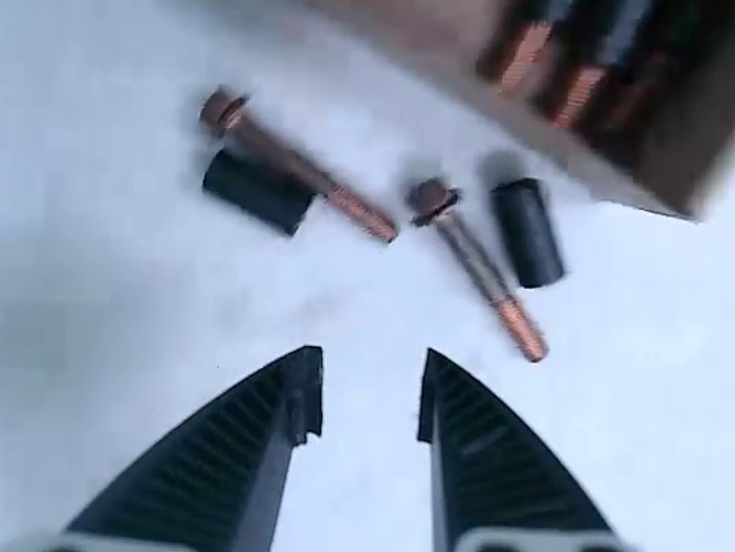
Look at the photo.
Roughly how far is pixel x=423, y=470 from the cardboard box @ x=376, y=2 in the actual scene, in inches? Digits only. 6.5
Pixel x=462, y=428 is less than 2 in from camera, true? (Y/N) N
What's the camera's distance to pixel x=263, y=350, in inches? Digits only. 8.7
distance camera pixel x=481, y=34
Answer in inches. Digits only. 7.9
